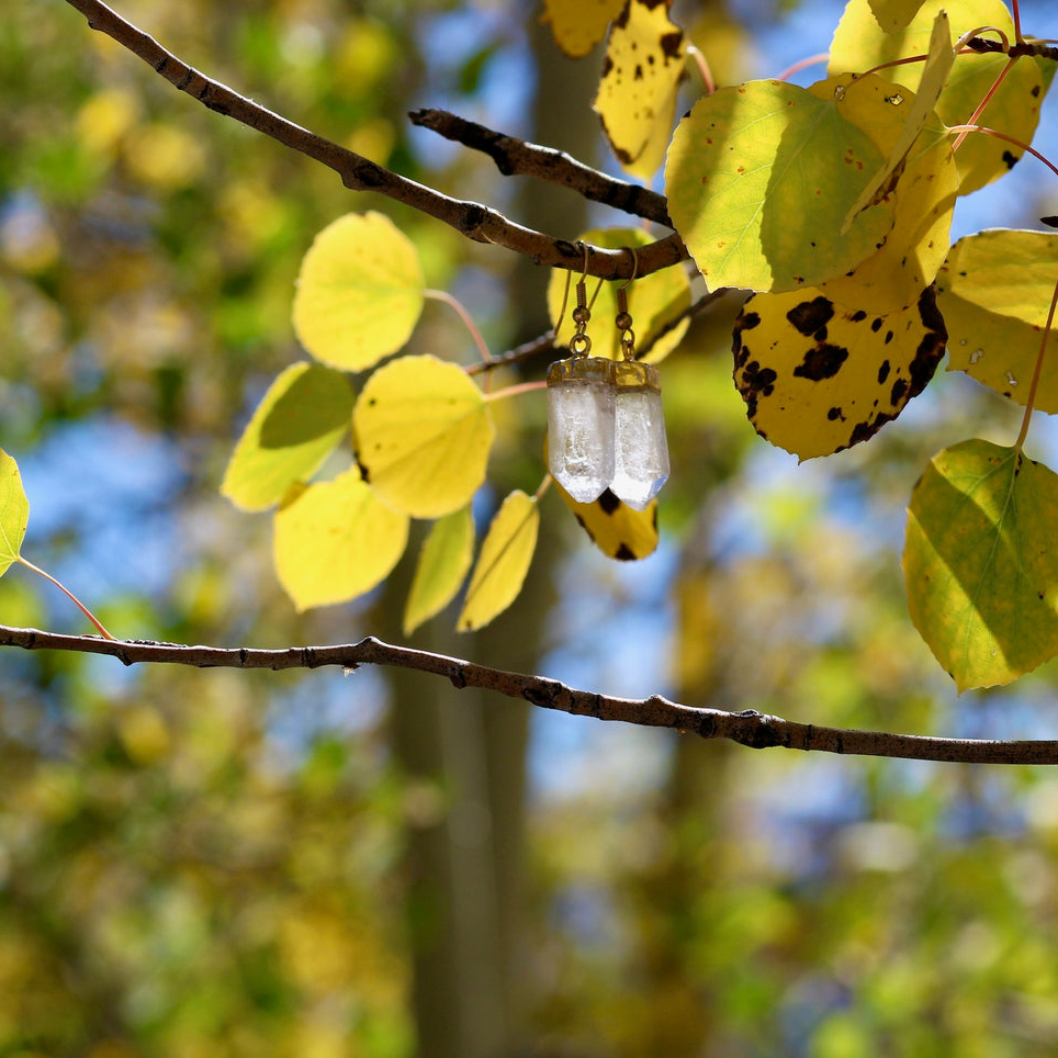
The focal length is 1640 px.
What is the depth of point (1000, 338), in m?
0.29
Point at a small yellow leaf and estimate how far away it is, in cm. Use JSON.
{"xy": [423, 435], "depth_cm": 34.9}
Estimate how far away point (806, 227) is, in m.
0.27
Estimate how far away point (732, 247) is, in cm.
26.6
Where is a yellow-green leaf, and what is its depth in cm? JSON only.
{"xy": [994, 563], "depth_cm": 28.3}
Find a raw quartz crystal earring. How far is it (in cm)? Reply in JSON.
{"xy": [605, 416], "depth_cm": 32.0}
